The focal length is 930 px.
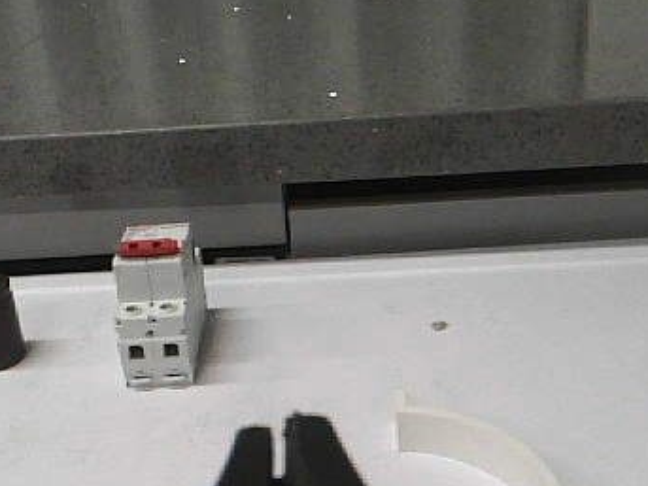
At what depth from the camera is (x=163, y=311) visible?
1.511 feet

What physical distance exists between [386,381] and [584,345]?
0.107 m

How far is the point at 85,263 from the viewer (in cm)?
59.6

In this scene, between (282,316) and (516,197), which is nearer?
(282,316)

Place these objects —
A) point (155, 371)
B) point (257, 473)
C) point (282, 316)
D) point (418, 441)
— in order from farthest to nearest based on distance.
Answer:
point (282, 316) → point (155, 371) → point (418, 441) → point (257, 473)

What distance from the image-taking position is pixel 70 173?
0.553m

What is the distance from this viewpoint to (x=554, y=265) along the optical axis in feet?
1.874

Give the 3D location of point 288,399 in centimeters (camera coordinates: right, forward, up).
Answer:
(-1.8, 46.1, -7.8)

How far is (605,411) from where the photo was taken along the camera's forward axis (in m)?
0.441

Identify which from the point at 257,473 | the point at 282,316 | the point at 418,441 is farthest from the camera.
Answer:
the point at 282,316

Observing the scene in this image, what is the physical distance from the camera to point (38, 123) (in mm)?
567

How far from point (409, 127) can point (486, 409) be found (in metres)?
0.178

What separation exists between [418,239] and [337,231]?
5.2 centimetres

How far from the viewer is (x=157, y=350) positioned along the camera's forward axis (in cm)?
46.5

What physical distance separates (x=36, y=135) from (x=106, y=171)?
4.6 centimetres

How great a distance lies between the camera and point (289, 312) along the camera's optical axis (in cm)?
53.8

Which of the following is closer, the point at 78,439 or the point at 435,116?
the point at 78,439

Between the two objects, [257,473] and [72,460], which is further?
[72,460]

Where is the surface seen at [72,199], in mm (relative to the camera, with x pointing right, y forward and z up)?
(-156, 569, 27)

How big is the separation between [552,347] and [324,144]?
173 millimetres

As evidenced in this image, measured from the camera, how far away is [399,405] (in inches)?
16.43

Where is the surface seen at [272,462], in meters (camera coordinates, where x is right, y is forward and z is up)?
(-0.006, 0.101, -0.024)

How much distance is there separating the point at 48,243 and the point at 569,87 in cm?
33.6
